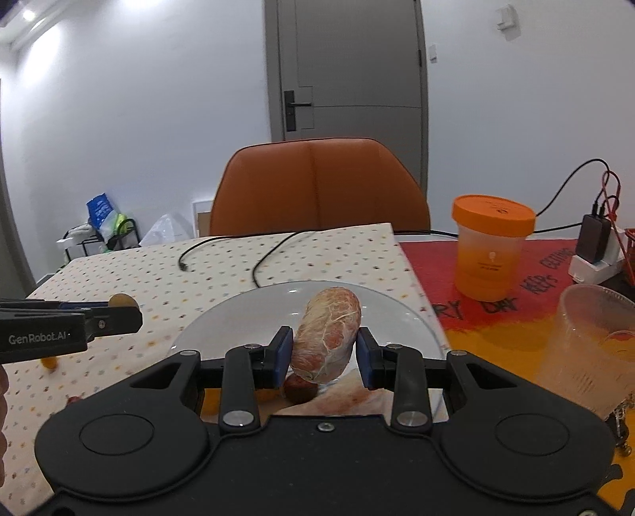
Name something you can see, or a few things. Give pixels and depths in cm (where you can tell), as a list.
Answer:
- clear ribbed cup (591, 345)
- red printed mat (495, 305): 29.3 cm
- small dark reddish fruit (300, 388): 18.8 cm
- orange-lidded tub (490, 246): 27.2 cm
- peeled pinkish citrus segment (328, 334): 12.6 cm
- charger (595, 237)

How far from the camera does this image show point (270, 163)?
1.941 ft

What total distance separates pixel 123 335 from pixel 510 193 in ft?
3.48

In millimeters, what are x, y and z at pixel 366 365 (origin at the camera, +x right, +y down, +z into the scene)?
(14, 37, 102)

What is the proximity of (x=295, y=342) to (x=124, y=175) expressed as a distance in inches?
77.05

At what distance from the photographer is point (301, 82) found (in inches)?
52.96

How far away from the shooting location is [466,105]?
1.01m

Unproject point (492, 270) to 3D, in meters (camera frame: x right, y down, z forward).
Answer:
(0.178, 0.009, 0.283)

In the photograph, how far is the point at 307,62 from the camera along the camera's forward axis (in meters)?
1.30

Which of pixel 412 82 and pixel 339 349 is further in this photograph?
pixel 412 82

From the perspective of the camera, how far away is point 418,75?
4.358 ft

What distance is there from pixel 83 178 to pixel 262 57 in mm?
1437

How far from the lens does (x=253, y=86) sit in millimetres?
1353

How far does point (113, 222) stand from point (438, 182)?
75.85 inches

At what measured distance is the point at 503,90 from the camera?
73.4 centimetres

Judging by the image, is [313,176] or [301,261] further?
[313,176]

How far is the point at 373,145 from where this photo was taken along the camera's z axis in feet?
2.08

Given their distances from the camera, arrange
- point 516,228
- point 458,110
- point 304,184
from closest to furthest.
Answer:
1. point 516,228
2. point 304,184
3. point 458,110
